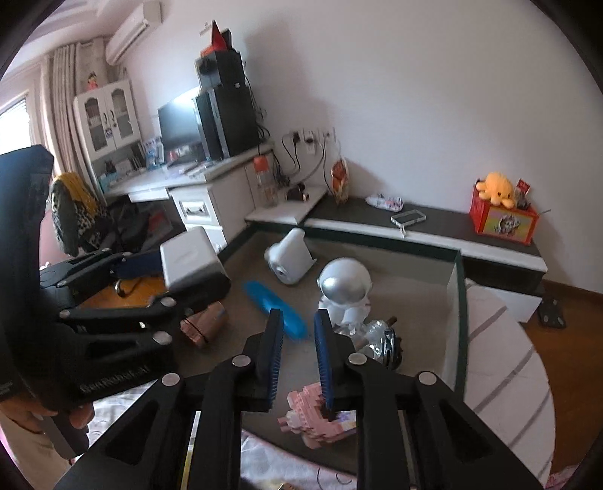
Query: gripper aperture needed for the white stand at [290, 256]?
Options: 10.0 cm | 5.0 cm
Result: 5.0 cm
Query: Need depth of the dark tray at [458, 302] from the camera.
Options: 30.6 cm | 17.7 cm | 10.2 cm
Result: 17.7 cm
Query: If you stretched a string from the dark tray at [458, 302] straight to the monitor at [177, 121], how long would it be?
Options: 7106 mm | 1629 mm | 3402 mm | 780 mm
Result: 1629 mm
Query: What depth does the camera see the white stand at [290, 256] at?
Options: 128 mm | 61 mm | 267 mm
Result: 267 mm
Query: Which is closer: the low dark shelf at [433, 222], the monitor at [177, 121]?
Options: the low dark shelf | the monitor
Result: the low dark shelf
